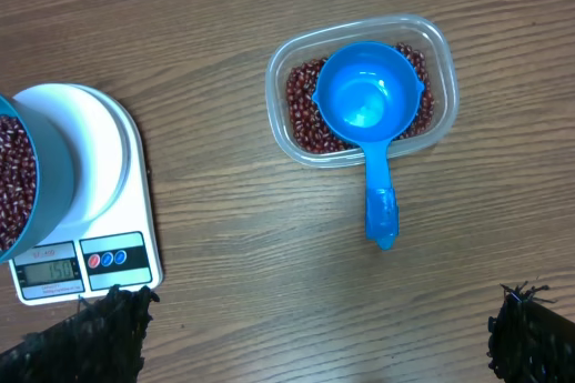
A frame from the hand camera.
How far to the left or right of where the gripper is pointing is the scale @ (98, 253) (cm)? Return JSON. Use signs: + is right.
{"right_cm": -23.4}

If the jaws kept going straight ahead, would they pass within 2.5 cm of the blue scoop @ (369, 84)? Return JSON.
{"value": false}

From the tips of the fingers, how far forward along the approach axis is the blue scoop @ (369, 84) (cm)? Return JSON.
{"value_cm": 27.5}

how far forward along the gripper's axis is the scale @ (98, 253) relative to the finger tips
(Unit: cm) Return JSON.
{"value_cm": 22.8}

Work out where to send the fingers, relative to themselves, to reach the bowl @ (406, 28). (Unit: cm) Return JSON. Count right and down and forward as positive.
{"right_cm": 6.8, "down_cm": -6.3, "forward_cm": 26.3}

